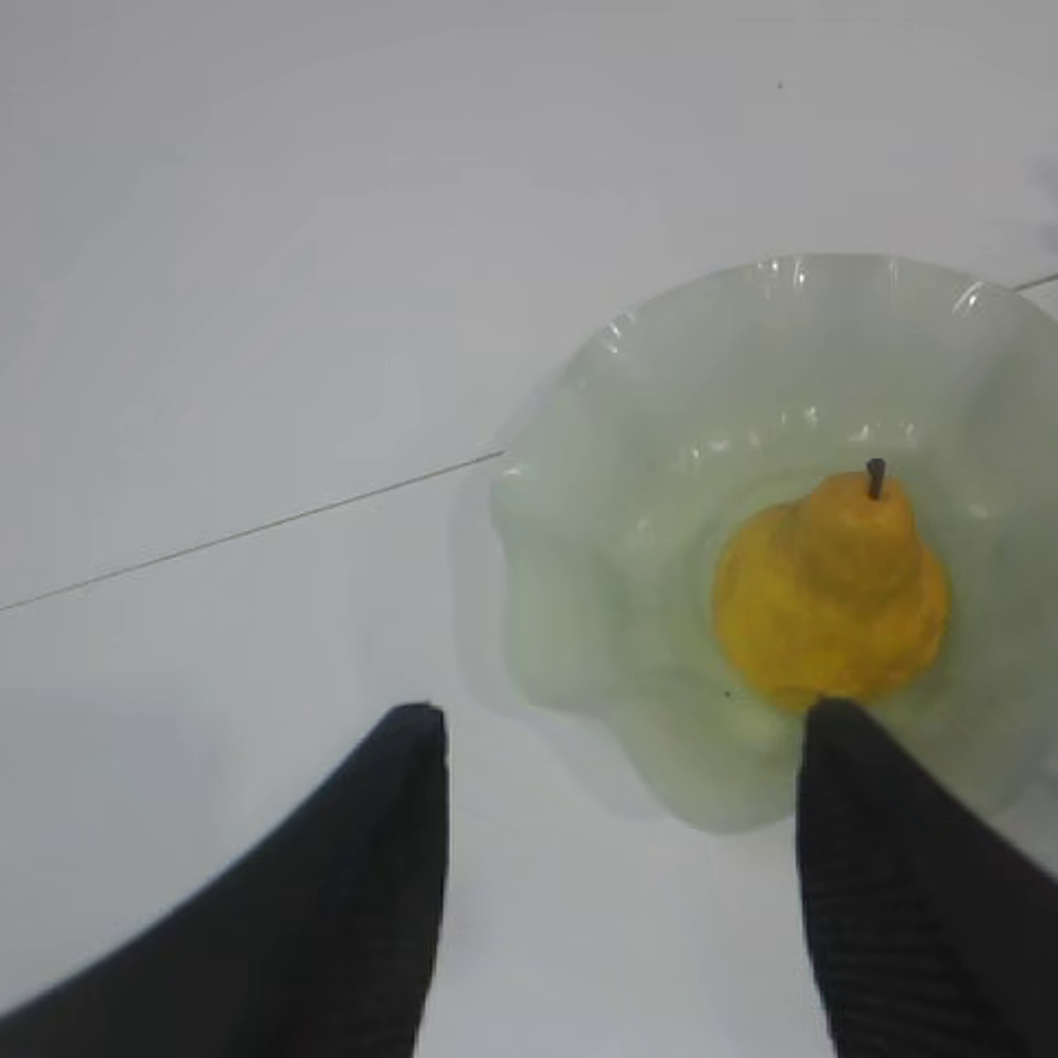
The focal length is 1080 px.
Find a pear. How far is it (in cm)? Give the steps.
Pixel: (829, 596)
Endpoints: (781, 506), (877, 699)
Apparent size = sqrt((877 - 781)^2 + (699 - 506)^2) = 216 px
Physical size ≈ 6.8 cm
Depth = focal length * physical size / apparent size = 1080 * 6.8 / 216 = 34.0 cm
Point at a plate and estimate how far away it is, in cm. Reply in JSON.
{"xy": [624, 441], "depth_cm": 41.6}
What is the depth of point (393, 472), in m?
0.471
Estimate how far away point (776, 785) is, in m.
0.330
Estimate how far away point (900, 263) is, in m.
0.407
